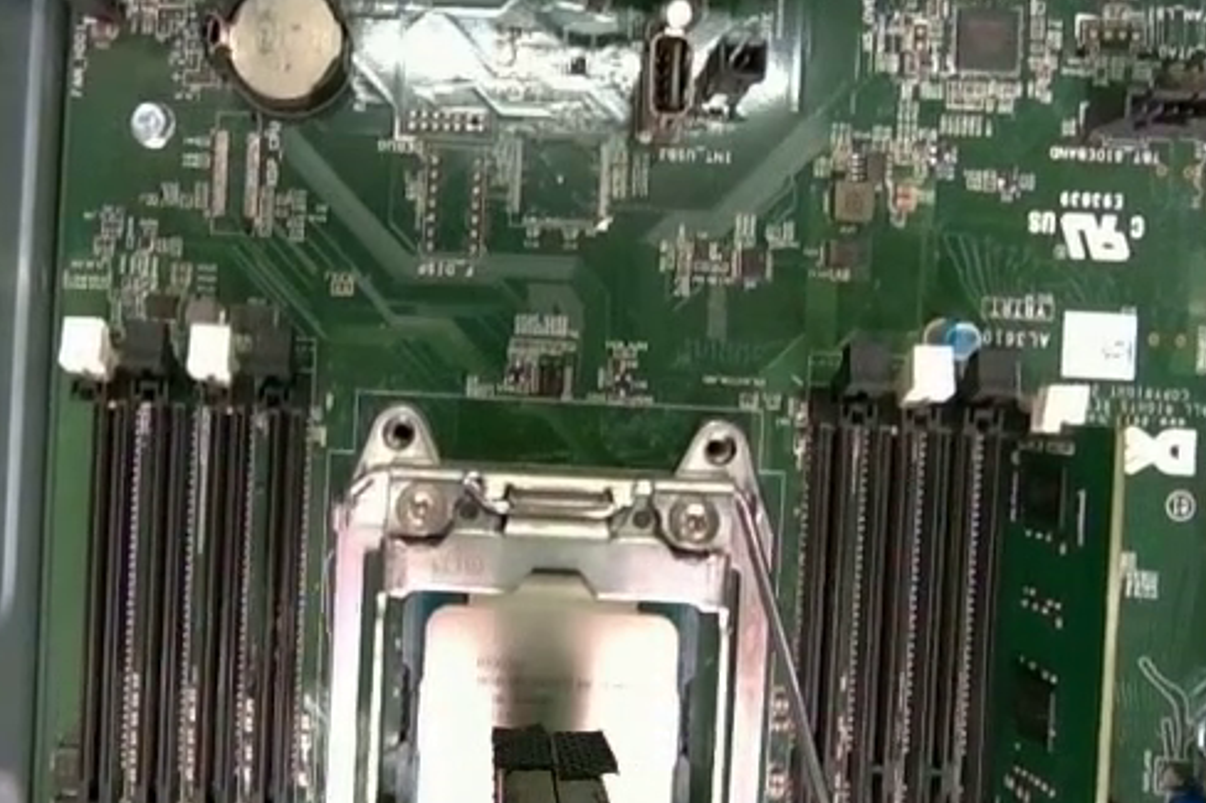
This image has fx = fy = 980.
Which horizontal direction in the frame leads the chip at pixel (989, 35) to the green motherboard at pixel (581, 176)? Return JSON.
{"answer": "left"}
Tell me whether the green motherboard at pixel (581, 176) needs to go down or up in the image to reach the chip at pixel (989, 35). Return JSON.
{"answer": "up"}
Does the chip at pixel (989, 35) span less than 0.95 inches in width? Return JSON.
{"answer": true}
